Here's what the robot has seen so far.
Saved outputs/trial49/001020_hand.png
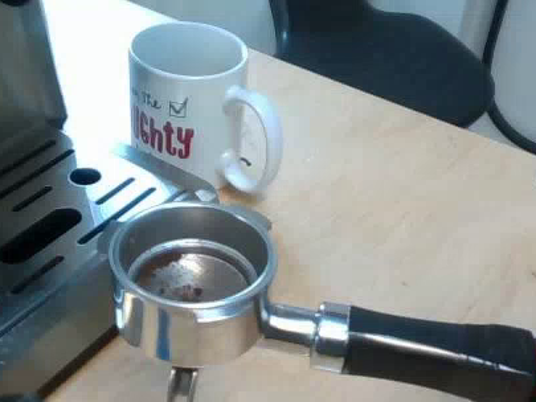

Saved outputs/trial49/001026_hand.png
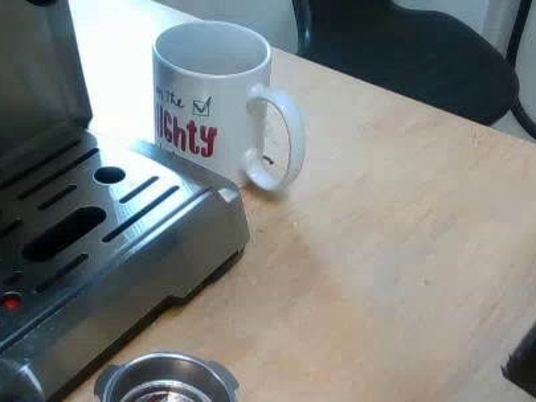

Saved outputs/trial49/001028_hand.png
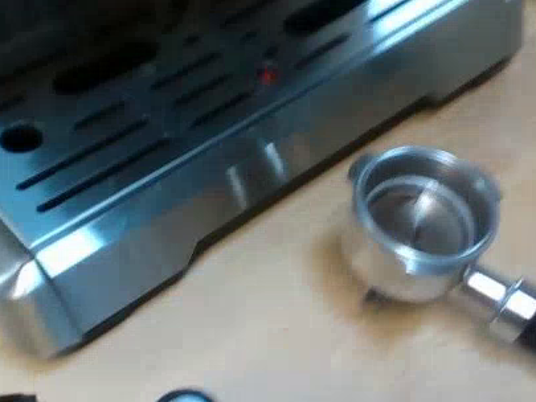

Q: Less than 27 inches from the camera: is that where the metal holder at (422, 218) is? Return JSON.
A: {"estimate": true}
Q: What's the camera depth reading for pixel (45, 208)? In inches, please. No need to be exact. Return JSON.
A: {"estimate_in": 13}
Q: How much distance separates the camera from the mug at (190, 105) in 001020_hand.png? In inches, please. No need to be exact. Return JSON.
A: {"estimate_in": 21}
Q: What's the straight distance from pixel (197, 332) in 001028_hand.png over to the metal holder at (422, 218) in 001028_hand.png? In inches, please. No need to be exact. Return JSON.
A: {"estimate_in": 4}
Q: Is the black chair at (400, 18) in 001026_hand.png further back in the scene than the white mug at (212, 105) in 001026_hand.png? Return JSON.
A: {"estimate": true}
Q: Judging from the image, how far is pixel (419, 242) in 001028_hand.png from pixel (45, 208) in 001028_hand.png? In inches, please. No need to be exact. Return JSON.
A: {"estimate_in": 6}
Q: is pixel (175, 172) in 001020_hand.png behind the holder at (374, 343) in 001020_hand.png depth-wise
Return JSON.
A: {"estimate": true}
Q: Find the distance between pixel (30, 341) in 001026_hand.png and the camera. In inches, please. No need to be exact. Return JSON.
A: {"estimate_in": 15}
